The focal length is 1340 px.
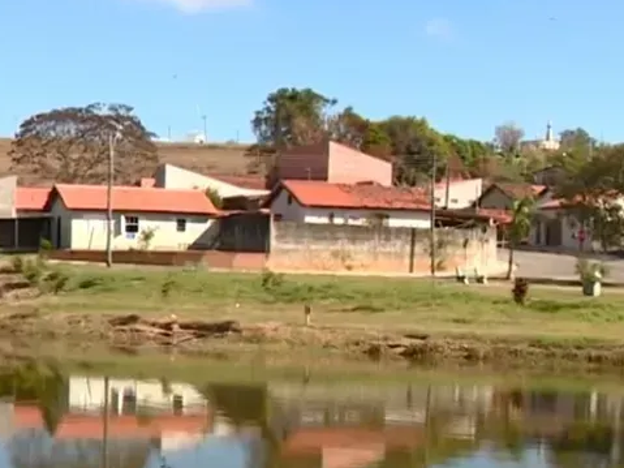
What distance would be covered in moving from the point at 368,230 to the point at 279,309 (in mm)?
15159

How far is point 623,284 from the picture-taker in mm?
49829

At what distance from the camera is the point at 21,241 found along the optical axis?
63.8m

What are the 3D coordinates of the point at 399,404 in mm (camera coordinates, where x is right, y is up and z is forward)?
(1667, -3264, 25562)

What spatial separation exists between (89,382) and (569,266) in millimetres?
33634

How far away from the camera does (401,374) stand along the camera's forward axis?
30784 mm

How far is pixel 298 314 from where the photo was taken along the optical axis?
3894 centimetres

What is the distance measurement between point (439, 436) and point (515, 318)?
16506mm

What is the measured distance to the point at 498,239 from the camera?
68.3 meters

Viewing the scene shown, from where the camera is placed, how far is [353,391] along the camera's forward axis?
90.2ft

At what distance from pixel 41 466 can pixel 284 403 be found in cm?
772

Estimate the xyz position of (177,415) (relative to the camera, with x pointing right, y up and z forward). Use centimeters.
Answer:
(-238, -322, 2401)

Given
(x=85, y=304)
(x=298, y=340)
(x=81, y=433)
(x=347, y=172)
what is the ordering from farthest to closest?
(x=347, y=172), (x=85, y=304), (x=298, y=340), (x=81, y=433)

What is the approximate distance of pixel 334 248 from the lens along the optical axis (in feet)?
178

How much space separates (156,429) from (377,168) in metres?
57.0

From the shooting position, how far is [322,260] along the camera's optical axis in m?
54.1

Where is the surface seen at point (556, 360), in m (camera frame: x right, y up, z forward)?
(6.01, -3.10, 32.58)

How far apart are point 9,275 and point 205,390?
65.6 feet

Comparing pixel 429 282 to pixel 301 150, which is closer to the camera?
pixel 429 282

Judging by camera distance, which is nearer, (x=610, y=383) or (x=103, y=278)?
(x=610, y=383)

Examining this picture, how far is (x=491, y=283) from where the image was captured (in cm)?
4878

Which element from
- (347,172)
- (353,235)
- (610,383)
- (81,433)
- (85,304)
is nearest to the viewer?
(81,433)

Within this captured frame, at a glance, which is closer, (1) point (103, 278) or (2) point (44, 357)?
(2) point (44, 357)
